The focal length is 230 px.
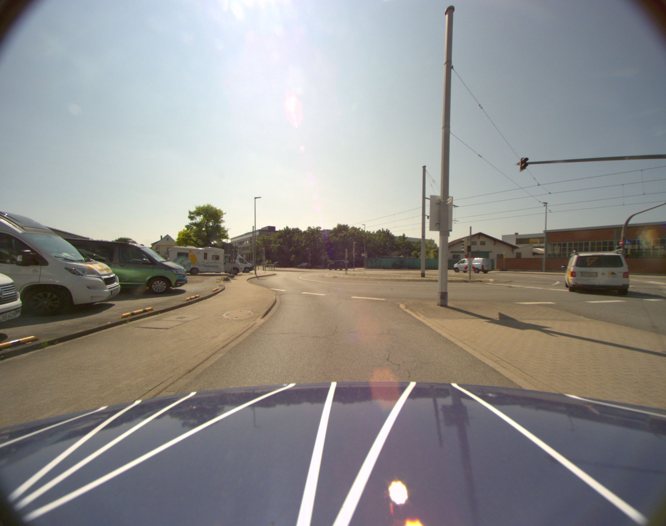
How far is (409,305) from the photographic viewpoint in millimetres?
9841

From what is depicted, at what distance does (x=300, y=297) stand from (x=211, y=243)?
1907 inches

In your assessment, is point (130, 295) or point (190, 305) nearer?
point (190, 305)

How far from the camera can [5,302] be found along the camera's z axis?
4.08 m

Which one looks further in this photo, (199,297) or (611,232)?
(611,232)

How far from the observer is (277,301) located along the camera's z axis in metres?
10.4

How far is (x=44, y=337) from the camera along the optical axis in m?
4.72

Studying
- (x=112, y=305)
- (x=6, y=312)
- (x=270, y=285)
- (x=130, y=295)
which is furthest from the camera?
(x=270, y=285)

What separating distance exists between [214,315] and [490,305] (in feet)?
34.4

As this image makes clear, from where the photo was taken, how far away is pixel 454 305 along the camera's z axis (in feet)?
31.9

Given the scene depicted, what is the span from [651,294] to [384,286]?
14874 mm

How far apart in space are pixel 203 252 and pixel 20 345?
2060 centimetres

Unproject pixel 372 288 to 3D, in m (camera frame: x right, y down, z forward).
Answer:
(2.45, 1.44, 14.93)

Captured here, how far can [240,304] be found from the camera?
8942 millimetres

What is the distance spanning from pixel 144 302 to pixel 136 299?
3.05 ft

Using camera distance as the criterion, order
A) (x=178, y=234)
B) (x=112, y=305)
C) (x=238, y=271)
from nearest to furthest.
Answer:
1. (x=112, y=305)
2. (x=238, y=271)
3. (x=178, y=234)

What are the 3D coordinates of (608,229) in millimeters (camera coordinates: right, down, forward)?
(32810, -4321, 27958)

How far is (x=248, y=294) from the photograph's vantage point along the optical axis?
11733 mm

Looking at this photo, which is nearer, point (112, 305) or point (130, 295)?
point (112, 305)

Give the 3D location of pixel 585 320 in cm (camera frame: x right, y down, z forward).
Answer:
(767, 167, 713)

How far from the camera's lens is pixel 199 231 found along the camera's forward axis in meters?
47.3

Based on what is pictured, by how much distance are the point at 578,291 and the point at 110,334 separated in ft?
57.2

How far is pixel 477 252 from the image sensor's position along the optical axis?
49.0 meters
